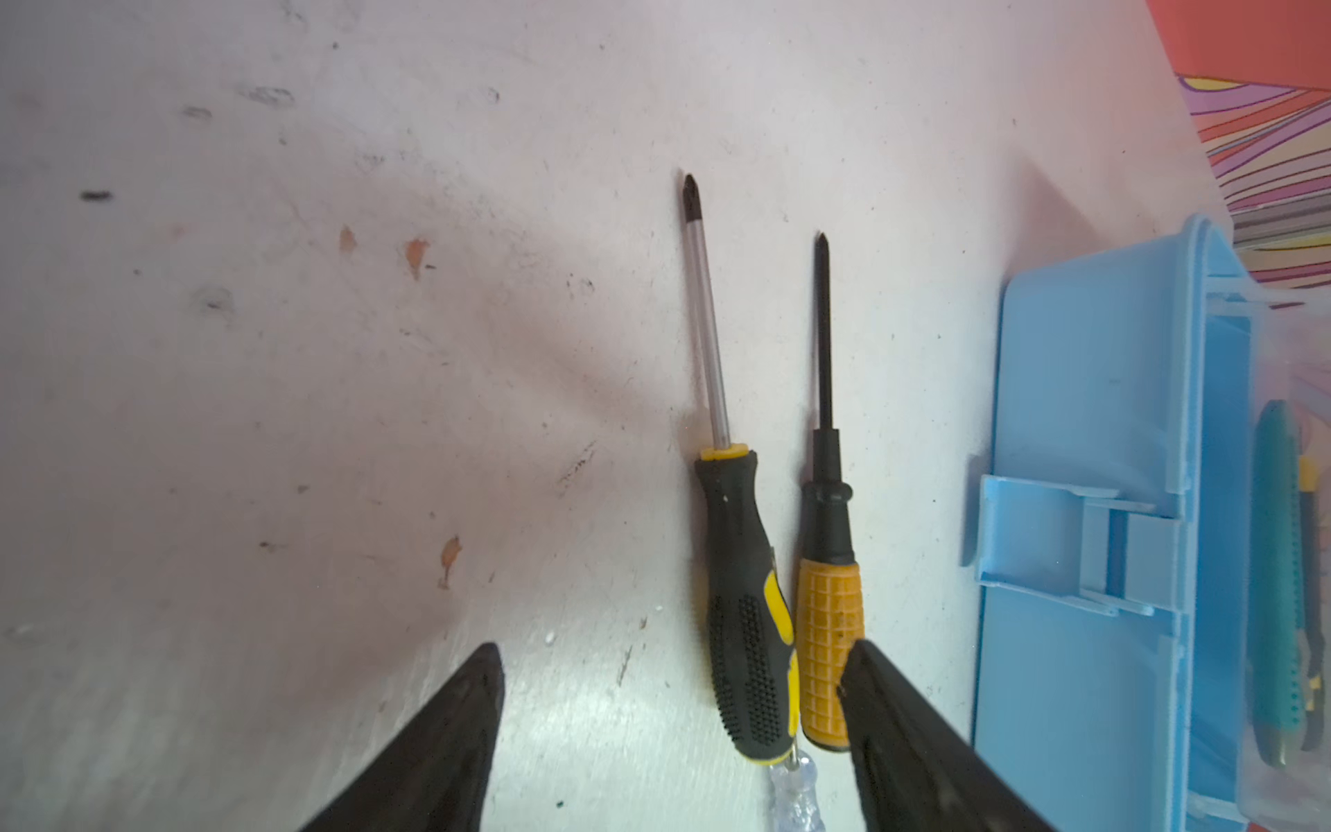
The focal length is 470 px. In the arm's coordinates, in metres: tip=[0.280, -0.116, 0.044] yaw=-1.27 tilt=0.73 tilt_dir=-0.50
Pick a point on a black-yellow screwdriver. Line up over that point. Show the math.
Black-yellow screwdriver: at (751, 631)
Where the gripper would land: (592, 612)
Error right in the picture ~ 0.037 m
Error up in the picture ~ -0.005 m
Picture right, in the arm's axes = (cos(yaw), sin(yaw)) = (cos(-1.27), sin(-1.27)) = (0.296, -0.955)
Picture up, in the arm's axes = (-sin(yaw), cos(yaw)) = (0.955, 0.296)
Move = error right * picture right + error up * picture up = 0.037 * (0.296, -0.955) + (-0.005) * (0.955, 0.296) = (0.006, -0.037) m
New position = tip + move = (0.280, -0.116) + (0.006, -0.037) = (0.286, -0.153) m
Length of the move = sqrt(0.006**2 + (-0.037)**2) = 0.037 m
Lined up before the move (within 0.02 m)? 0.037 >= 0.02, so no
